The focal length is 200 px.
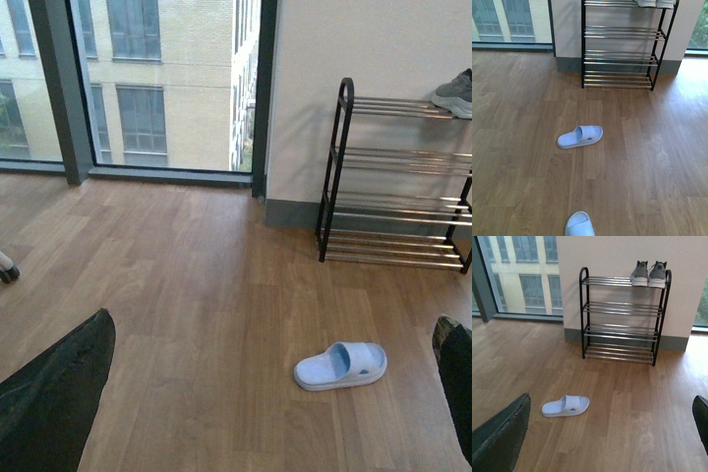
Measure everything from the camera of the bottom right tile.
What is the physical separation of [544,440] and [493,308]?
1669mm

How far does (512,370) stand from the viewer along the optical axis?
1.18 m

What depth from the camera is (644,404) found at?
921 millimetres

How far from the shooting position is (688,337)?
1329 mm

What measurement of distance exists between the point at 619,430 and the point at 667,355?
0.72 m

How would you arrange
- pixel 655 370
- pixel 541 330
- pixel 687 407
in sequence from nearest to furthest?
pixel 687 407 < pixel 655 370 < pixel 541 330

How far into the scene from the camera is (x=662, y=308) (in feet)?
3.91

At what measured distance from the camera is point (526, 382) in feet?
3.53

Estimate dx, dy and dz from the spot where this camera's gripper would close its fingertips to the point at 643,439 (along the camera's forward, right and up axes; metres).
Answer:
(0.668, 0.202, -0.317)

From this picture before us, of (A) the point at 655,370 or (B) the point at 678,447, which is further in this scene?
(A) the point at 655,370

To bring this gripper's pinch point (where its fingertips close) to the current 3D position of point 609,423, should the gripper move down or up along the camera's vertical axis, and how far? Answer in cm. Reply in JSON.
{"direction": "down", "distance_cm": 27.4}

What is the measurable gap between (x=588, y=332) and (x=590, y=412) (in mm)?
683

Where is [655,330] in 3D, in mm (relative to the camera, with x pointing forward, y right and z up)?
(1302, 441, 157)

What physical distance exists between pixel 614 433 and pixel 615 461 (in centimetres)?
11.6

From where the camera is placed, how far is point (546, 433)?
0.80 meters

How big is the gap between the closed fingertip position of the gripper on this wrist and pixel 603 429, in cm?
76.7

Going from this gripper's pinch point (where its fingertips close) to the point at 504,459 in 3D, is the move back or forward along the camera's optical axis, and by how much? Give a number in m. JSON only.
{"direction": "back", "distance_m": 0.023}

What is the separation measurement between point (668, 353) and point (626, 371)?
38.8 cm

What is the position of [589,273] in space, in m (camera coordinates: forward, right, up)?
(1.227, -0.001, 0.506)

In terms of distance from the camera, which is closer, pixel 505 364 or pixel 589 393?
pixel 589 393

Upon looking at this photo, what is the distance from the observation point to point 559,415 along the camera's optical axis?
874 mm

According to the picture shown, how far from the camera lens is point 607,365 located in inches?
47.60

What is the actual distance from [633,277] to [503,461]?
1124 mm

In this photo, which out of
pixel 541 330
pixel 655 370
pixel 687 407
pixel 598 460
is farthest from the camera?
pixel 541 330

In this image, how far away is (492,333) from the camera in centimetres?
163.8

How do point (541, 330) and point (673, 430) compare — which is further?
point (541, 330)

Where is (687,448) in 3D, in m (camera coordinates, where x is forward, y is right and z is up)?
(0.731, 0.374, -0.363)
